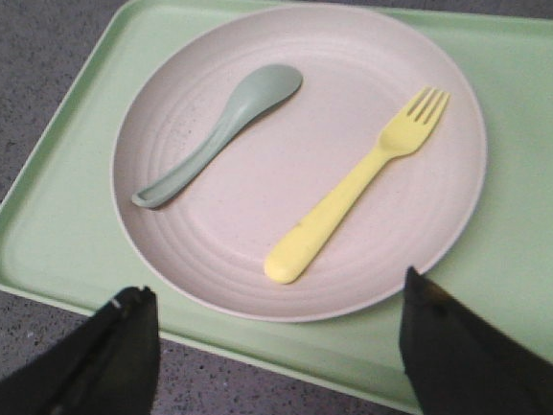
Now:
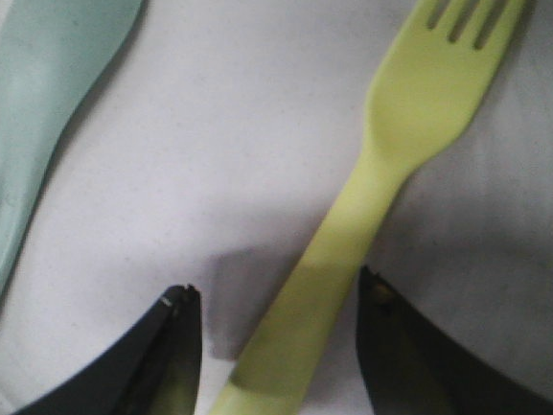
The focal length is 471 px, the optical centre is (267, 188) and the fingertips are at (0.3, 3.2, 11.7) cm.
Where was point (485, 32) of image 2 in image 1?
[427, 119]
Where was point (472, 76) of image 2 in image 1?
[421, 132]
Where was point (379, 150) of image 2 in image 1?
[380, 147]
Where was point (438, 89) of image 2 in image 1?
[408, 133]
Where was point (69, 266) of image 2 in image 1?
[228, 176]
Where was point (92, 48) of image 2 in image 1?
[272, 96]
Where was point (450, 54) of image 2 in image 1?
[414, 124]
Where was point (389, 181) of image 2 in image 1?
[382, 158]
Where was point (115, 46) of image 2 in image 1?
[282, 97]
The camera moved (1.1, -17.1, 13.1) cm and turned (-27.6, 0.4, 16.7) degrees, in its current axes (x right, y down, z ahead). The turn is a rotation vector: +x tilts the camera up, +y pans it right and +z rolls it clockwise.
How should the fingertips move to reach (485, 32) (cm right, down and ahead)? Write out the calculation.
Same point in image 1: (427, 119)
Lens distortion: small
With the camera's turn undone = (427, 119) rotated by (27.6, -0.4, -16.7) degrees = (391, -209)
Shift in y = -209 - 32 = -241 px
Pixels from centre = -209 - 188 = -397 px
Depth = (focal length * move down - pixels from centre * move ahead) / shift = (471 * (-17.1) - (-397) * 13.1) / (-241) = (-8054.1 - (-5200.7)) / (-241) = -2853.4 / (-241) = 11.8 cm
Right of the camera = (x - centre x) * depth / focal length = (485 - 267) * 11.8 / 471 = 5.5 cm
Down from the camera = (y - centre y) * depth / focal length = (32 - 188) * 11.8 / 471 = -3.9 cm
From the fingertips = (right, down, depth) - fingertips = (5.5, -3.9, 11.8) - (0.3, 3.2, 11.7) = (5.2, -7.1, 0.1) cm
Would closing now pinch that exact spot? no
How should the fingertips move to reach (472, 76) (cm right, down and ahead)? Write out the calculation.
Same point in image 1: (421, 132)
Lens distortion: small
With the camera's turn undone = (421, 132) rotated by (27.6, -0.4, -16.7) degrees = (386, -187)
Shift in y = -187 - 76 = -263 px
Pixels from centre = -187 - 188 = -375 px
Depth = (focal length * move down - pixels from centre * move ahead) / shift = (471 * (-17.1) - (-375) * 13.1) / (-263) = (-8054.1 - (-4912.5)) / (-263) = -3141.6 / (-263) = 11.9 cm
Right of the camera = (x - centre x) * depth / focal length = (472 - 267) * 11.9 / 471 = 5.2 cm
Down from the camera = (y - centre y) * depth / focal length = (76 - 188) * 11.9 / 471 = -2.8 cm
From the fingertips = (right, down, depth) - fingertips = (5.2, -2.8, 11.9) - (0.3, 3.2, 11.7) = (4.9, -6.0, 0.2) cm
Would closing now pinch that exact spot? no
